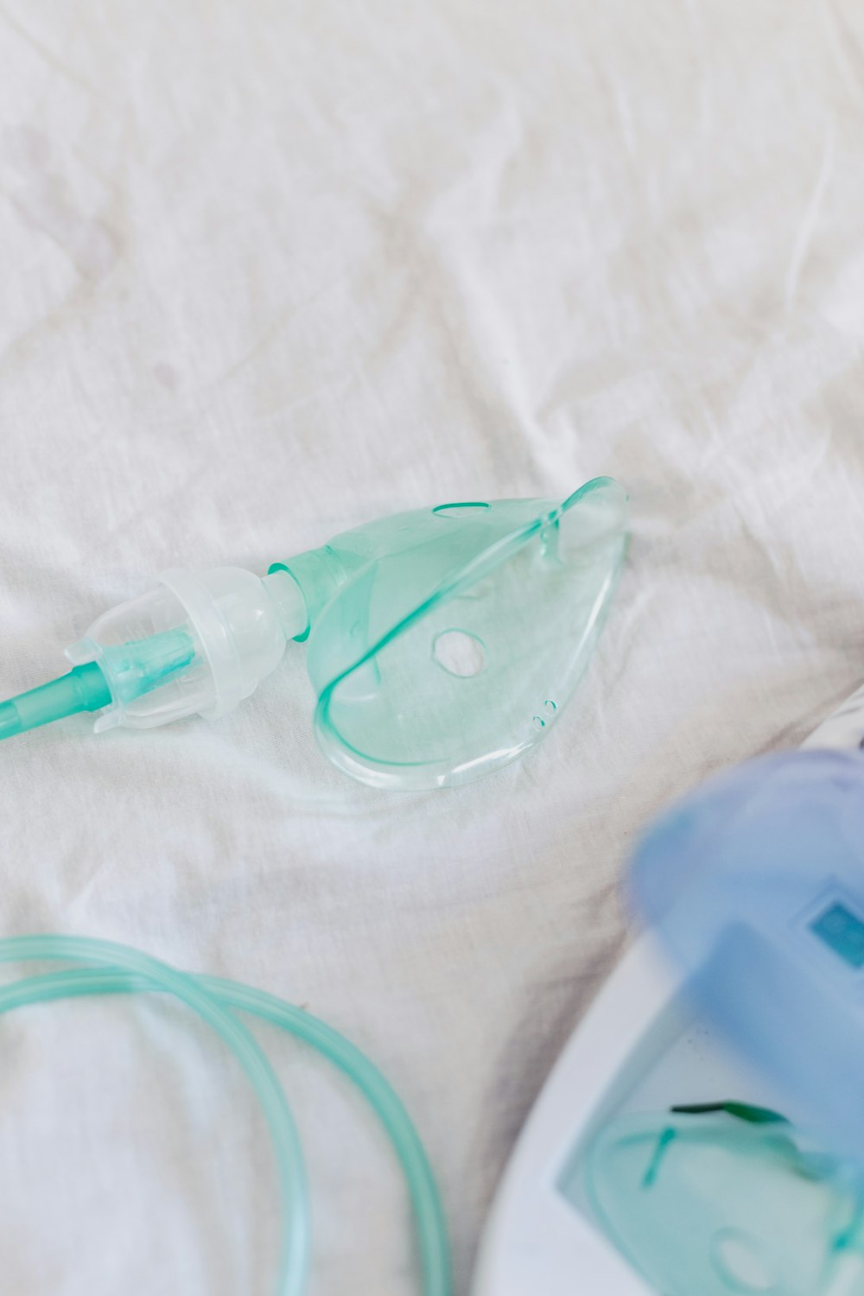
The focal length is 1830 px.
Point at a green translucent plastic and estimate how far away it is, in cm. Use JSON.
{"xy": [454, 630], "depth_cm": 53.1}
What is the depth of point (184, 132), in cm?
63.0
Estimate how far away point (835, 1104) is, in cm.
42.9
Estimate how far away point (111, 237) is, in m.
0.605
